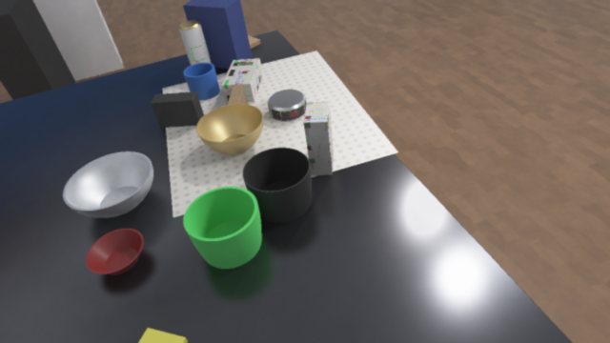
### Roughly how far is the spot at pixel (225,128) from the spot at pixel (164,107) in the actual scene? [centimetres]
14.8

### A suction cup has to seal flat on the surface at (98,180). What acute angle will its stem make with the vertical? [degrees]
51

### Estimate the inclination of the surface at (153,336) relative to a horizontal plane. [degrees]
0

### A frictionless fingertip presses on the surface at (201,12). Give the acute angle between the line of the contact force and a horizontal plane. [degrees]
0

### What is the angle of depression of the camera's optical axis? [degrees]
41

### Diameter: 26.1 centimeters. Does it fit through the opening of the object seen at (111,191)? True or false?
false

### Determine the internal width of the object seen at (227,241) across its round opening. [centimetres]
10.1

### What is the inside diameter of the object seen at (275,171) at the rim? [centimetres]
10.7

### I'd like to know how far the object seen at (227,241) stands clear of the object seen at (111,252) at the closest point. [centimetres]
8.0

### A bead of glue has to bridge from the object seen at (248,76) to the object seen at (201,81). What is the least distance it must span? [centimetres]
2.9

